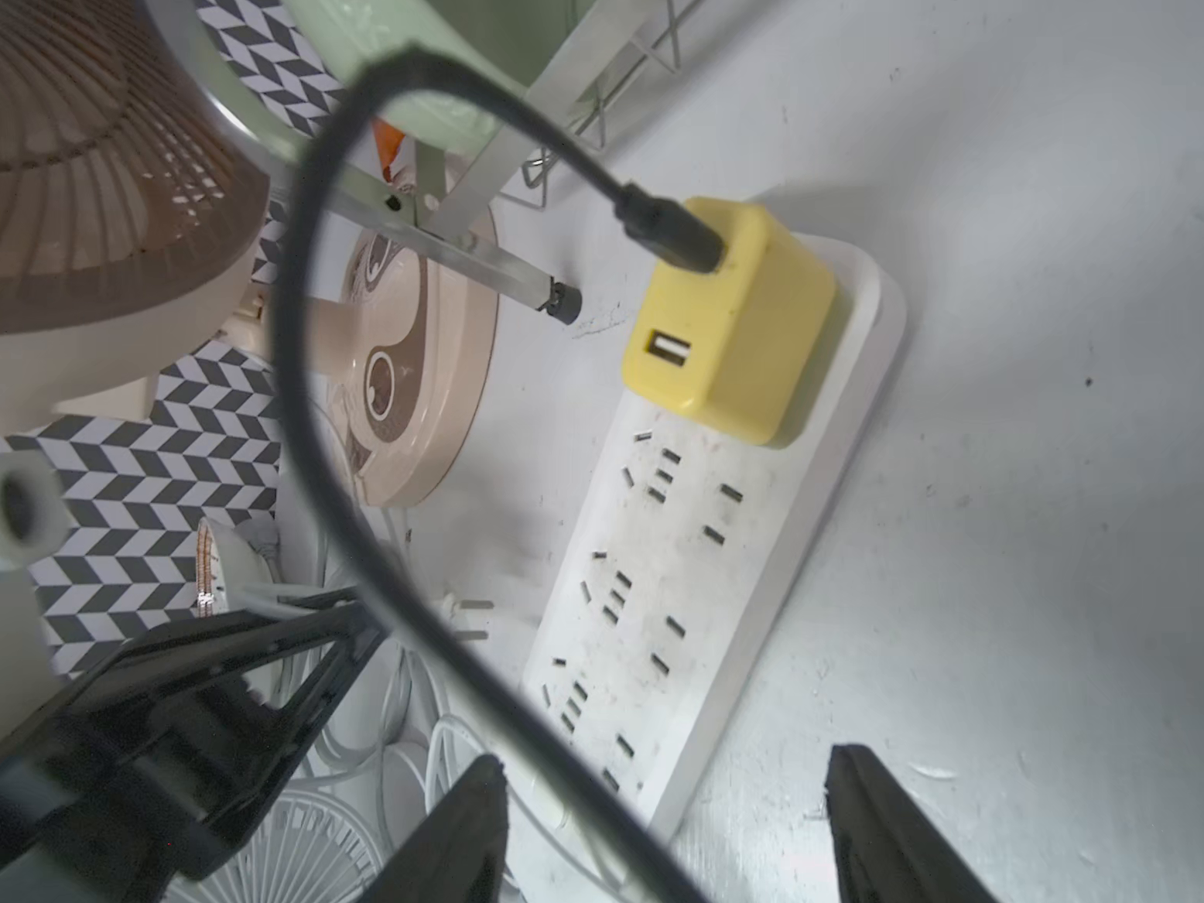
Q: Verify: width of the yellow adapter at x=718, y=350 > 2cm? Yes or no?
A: yes
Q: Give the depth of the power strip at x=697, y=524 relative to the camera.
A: 14.9cm
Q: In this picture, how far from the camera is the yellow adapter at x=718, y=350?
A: 10.0cm
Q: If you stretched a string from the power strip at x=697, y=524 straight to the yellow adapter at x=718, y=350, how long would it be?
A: 6.2cm
